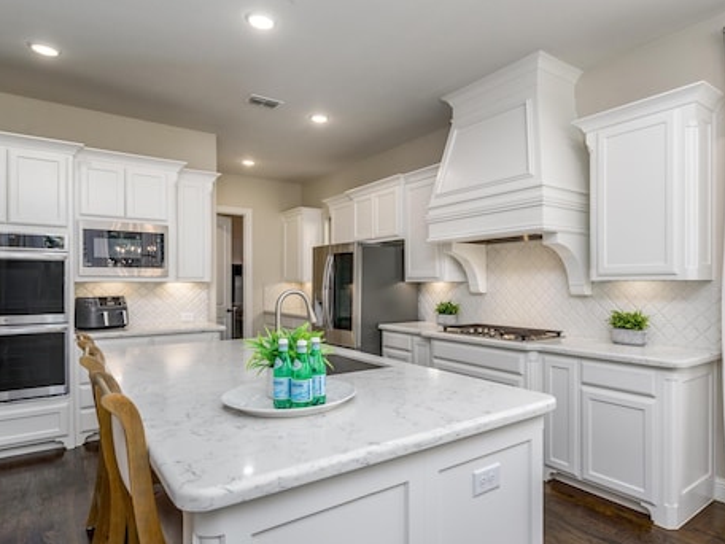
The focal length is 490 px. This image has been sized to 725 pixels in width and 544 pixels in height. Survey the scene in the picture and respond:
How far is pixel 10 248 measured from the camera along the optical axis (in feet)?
12.5

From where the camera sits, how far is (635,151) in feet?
9.32

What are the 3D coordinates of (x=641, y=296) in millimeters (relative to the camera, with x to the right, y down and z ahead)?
(1854, 163, 3067)

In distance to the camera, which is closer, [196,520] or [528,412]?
[196,520]

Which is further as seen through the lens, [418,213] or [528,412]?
[418,213]

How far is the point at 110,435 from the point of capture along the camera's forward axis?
168 cm

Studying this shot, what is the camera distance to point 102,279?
4.30m

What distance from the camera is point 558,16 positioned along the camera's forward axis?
2.83 metres

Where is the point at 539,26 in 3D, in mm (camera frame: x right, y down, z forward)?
(1098, -1510, 2948)

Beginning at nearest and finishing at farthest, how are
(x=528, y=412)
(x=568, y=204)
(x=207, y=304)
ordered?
(x=528, y=412), (x=568, y=204), (x=207, y=304)

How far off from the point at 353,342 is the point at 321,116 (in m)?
2.13

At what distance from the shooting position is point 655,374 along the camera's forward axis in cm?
244

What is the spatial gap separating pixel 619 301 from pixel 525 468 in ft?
6.73

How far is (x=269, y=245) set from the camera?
6.99 m

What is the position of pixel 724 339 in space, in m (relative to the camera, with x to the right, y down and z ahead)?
(2.04, 0.38, 2.56)

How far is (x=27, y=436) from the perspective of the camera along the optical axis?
386 centimetres

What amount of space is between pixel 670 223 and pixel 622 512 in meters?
1.67

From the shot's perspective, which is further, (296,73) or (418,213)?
(418,213)

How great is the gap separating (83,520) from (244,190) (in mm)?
4812

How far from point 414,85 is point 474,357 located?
2168mm

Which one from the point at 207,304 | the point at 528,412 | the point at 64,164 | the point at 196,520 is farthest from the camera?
the point at 207,304

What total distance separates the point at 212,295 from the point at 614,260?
3843 millimetres

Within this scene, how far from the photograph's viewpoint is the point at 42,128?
445 centimetres
